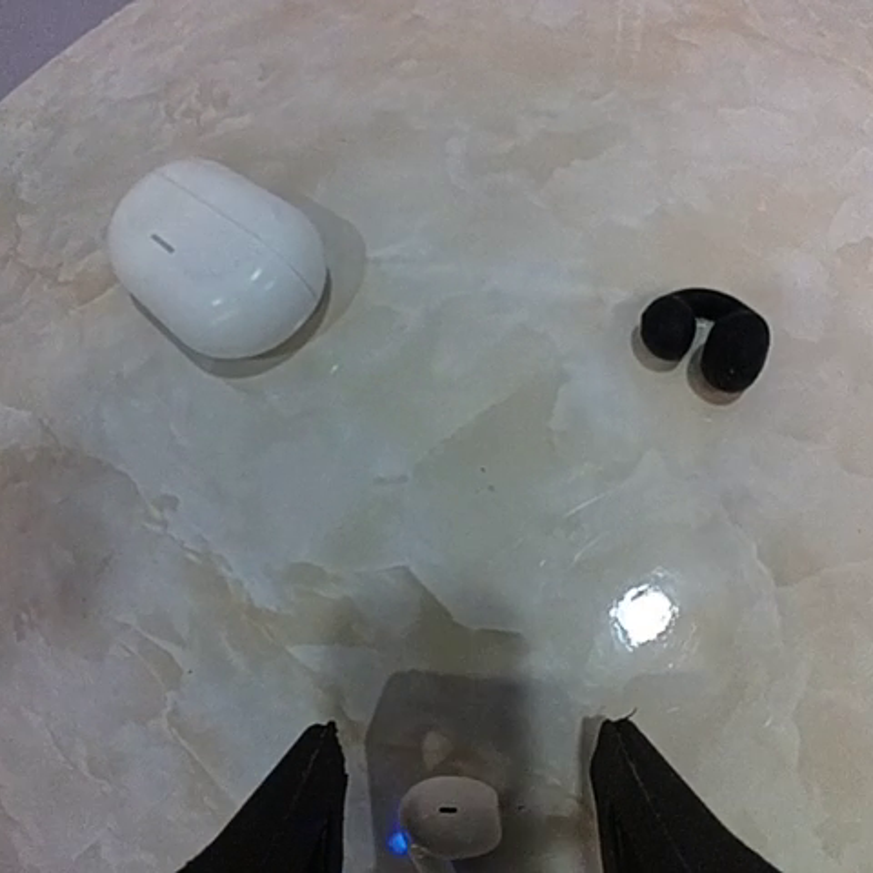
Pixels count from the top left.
The distance from the camera to the black earbud is 112 millimeters.
To aim the arm at the black earbud, jog it 53 millimeters to the right and 55 millimeters up.
